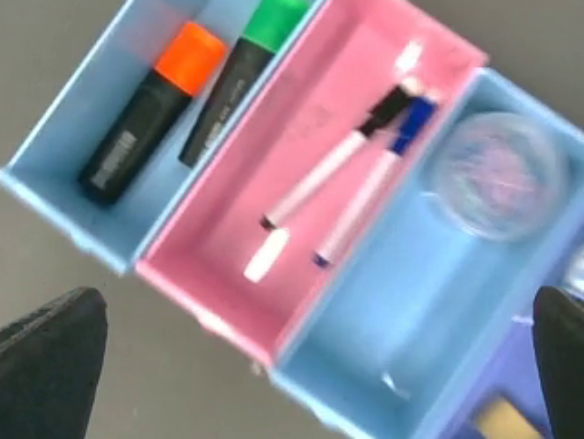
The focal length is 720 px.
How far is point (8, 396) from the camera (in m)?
0.103
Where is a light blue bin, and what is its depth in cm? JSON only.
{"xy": [419, 308], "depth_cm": 38.1}
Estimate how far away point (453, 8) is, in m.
0.390
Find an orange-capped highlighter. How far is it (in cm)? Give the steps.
Position in the image: (193, 57)
Edges: (89, 195), (210, 33)
Size in pixels = sqrt((210 - 89)**2 + (195 - 33)**2) = 202 px
Actual size ~ 10.6 cm
Depth = focal length * actual size / size in pixels = 720 * 10.6 / 202 = 37.8 cm
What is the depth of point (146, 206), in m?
0.381
